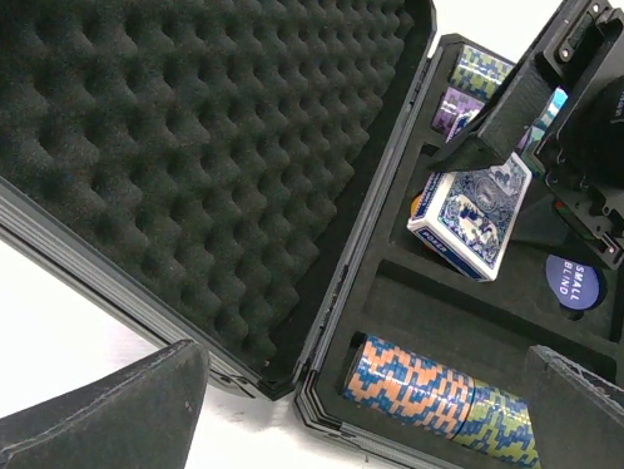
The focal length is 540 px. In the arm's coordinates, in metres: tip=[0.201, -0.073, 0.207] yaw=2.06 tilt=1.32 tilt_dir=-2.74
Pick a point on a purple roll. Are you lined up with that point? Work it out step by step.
Purple roll: pixel (456, 104)
Where the gripper would land if lowered straight down: (272, 451)
Gap right in the image ≈ 0.101 m
Gap up in the image ≈ 0.235 m
Image right, in the arm's axes = (cos(yaw), sin(yaw)) = (cos(2.06), sin(2.06)) = (-0.470, 0.883)
Image up, in the arm's axes = (-sin(yaw), cos(yaw)) = (-0.883, -0.470)
Move = gap right * image right + gap up * image up = 0.101 * (-0.470, 0.883) + 0.235 * (-0.883, -0.470) = (-0.255, -0.021) m
Goal = tip + move = (0.201, -0.073) + (-0.255, -0.021) = (-0.054, -0.094) m
Distance to move = sqrt((-0.255)^2 + (-0.021)^2) = 0.256 m
Lined up (within 0.02 m)? 0.256 >= 0.02, so no
